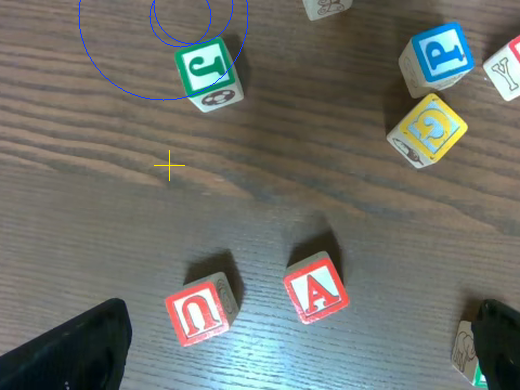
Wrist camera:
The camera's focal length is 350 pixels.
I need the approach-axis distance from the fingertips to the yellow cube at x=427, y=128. 12.6 centimetres.
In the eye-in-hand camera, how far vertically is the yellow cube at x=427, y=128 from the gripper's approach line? 1.8 centimetres up.
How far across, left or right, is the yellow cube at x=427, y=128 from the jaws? 7.4 centimetres to the right.
